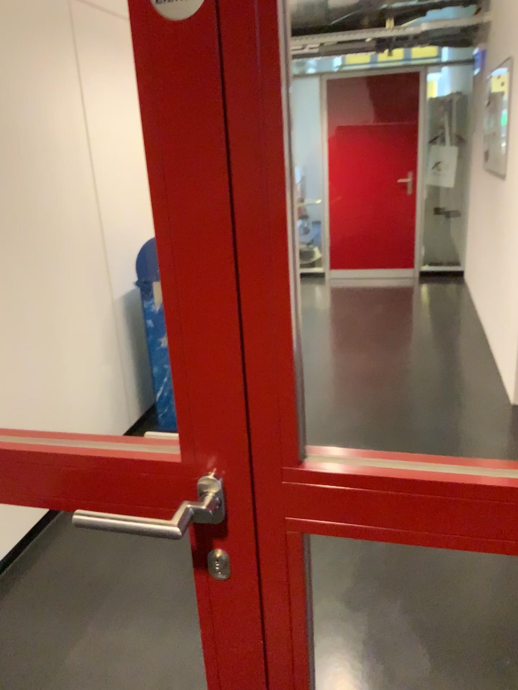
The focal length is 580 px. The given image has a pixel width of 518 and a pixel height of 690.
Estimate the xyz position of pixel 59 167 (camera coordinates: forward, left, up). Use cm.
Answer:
(247, 86, 75)

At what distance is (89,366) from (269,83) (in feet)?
7.76

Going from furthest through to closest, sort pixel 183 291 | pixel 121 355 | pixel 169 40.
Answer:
pixel 121 355, pixel 183 291, pixel 169 40

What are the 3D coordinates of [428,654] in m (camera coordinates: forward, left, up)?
(1.73, -0.51, -0.93)

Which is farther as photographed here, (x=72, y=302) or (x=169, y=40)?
(x=72, y=302)

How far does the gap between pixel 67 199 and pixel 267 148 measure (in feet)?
7.16

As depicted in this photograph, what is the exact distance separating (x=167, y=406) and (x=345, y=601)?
1.62 metres

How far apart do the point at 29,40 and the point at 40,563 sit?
2.03 metres

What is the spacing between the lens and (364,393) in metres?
1.58

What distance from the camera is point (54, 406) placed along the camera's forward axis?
2.48 meters

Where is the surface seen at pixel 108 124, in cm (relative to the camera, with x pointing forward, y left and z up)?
(285, 75, 108)

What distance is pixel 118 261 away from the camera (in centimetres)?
303

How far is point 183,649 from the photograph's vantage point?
5.90ft

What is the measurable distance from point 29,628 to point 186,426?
1.62 metres

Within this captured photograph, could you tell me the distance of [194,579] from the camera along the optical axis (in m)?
0.80

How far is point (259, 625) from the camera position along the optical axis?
0.78 meters

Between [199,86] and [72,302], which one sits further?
[72,302]

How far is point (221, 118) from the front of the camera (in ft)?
1.89

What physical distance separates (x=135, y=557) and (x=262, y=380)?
1814mm

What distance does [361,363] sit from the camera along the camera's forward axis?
5.13 ft

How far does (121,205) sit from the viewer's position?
300cm

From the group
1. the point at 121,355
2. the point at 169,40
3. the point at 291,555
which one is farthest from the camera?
the point at 121,355

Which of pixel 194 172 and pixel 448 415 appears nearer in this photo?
pixel 194 172
